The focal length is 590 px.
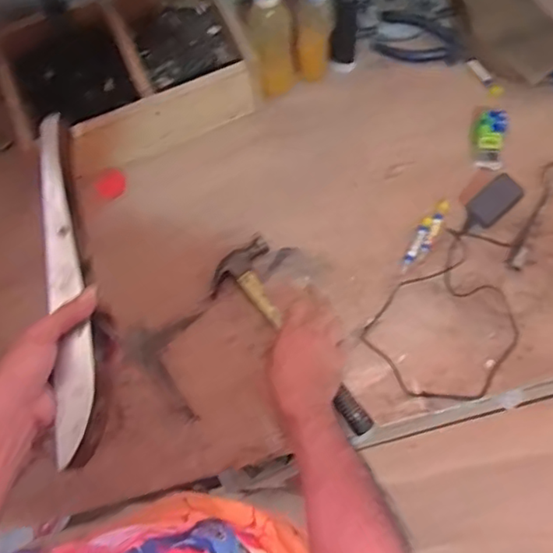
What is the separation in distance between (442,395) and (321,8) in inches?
21.34

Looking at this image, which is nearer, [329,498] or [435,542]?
[329,498]

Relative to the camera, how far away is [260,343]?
79.6cm

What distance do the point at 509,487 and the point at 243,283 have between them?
3.303 feet

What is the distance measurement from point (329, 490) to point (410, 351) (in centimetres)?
29.5

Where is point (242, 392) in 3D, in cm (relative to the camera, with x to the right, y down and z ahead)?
(-4.5, 15.3, 77.4)

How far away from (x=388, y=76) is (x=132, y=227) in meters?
0.464

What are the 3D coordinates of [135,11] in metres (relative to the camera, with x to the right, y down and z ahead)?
(-0.210, -0.393, 0.871)

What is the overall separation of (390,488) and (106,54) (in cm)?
114.7

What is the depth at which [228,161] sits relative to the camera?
0.888 m

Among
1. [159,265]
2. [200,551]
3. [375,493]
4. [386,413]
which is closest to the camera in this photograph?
[200,551]

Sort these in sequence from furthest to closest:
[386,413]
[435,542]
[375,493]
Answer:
1. [435,542]
2. [386,413]
3. [375,493]

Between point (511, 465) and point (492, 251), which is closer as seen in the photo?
point (492, 251)

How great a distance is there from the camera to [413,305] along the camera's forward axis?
2.636 feet

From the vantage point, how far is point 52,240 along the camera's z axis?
604 millimetres

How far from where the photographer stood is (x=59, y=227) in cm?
60.9

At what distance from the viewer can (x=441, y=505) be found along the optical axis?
142.4cm

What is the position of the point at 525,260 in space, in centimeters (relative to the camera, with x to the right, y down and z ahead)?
(34.7, -2.2, 81.9)

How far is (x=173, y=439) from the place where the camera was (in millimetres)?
759

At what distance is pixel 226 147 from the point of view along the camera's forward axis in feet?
2.932

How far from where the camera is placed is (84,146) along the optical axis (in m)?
0.815

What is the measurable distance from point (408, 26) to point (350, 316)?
1.611ft

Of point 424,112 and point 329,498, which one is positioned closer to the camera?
point 329,498
